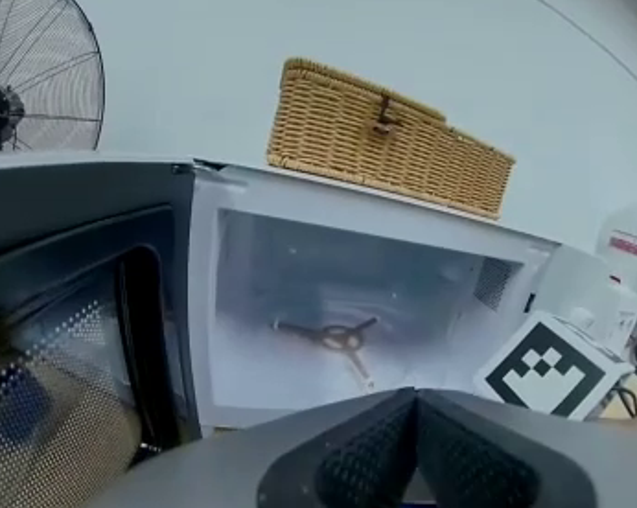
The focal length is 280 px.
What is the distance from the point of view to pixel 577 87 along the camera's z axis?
864 millimetres

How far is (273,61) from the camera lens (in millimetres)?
949

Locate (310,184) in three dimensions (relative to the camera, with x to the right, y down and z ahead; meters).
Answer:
(-0.007, -0.047, 0.192)

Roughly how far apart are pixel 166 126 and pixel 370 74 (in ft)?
2.605

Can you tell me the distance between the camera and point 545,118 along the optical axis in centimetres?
92.6

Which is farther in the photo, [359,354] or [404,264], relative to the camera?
[404,264]

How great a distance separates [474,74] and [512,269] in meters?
1.116

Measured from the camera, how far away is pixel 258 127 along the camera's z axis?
101.3cm

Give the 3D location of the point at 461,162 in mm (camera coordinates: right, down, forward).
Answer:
(161, -110, 285)

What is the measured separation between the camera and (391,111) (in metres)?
0.252

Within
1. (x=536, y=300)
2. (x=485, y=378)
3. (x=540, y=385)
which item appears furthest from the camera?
(x=536, y=300)

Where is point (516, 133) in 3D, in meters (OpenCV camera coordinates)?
(0.845, -0.559, 0.960)

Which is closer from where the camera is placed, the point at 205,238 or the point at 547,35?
the point at 205,238

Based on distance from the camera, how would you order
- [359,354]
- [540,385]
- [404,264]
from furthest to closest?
[404,264]
[359,354]
[540,385]

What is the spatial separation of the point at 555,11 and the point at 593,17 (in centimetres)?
33.5

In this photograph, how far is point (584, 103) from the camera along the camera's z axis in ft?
2.883

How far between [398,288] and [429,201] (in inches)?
9.83

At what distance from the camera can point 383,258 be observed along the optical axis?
500 millimetres

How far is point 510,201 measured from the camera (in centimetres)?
103.9

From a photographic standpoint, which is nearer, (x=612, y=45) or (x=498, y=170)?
(x=498, y=170)

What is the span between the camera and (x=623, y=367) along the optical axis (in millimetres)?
81

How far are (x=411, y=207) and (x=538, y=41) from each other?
4.891 feet

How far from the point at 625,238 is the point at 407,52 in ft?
4.906
